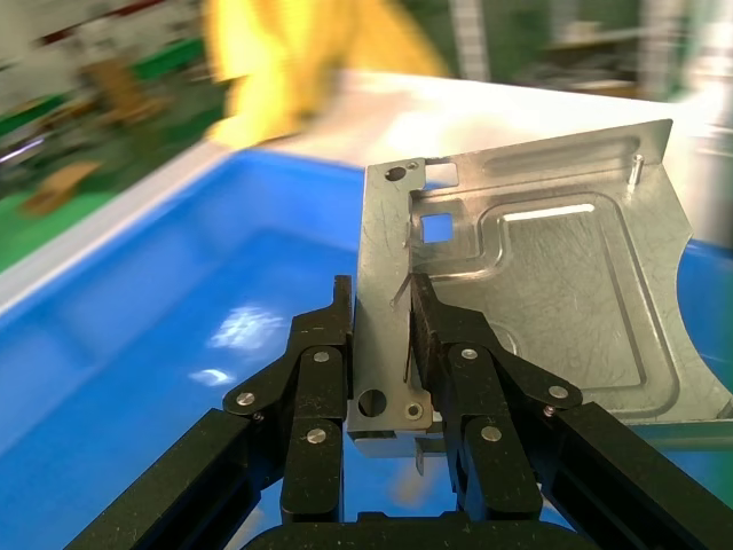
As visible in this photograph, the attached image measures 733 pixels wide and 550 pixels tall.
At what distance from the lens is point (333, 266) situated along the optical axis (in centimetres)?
38.5

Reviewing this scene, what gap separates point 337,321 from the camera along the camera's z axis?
0.14 metres

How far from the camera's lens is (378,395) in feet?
0.49

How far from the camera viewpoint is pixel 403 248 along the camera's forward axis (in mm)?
179

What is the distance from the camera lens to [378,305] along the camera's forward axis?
6.50 inches

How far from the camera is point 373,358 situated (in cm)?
15.4

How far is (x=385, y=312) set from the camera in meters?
0.16

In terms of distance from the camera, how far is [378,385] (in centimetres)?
14.8
